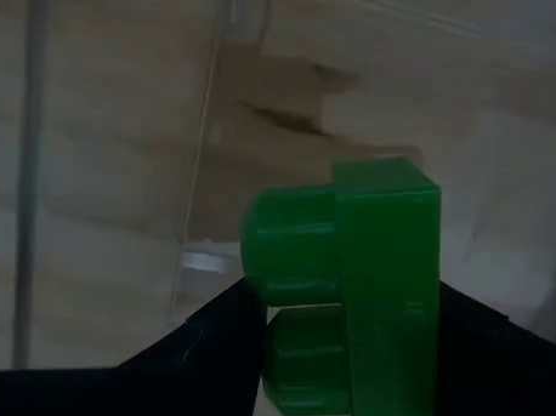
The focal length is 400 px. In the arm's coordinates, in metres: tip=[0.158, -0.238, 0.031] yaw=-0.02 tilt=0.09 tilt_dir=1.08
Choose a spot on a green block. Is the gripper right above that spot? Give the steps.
Green block: at (340, 238)
Going straight down, the gripper lands at: (337, 287)
Gap right in the image ~ -0.003 m
Gap up in the image ~ 0.024 m
Image right, in the arm's axes = (cos(yaw), sin(yaw)) = (cos(-0.02), sin(-0.02)) = (1.000, -0.020)
Image up, in the arm's axes = (-sin(yaw), cos(yaw)) = (0.020, 1.000)
Move = gap right * image right + gap up * image up = -0.003 * (1.000, -0.020) + 0.024 * (0.020, 1.000) = (-0.003, 0.024) m
Goal = tip + move = (0.158, -0.238) + (-0.003, 0.024) = (0.155, -0.214) m
Distance to move = sqrt((-0.003)**2 + 0.024**2) = 0.024 m
Lined up (within 0.02 m)? 0.024 >= 0.02, so no
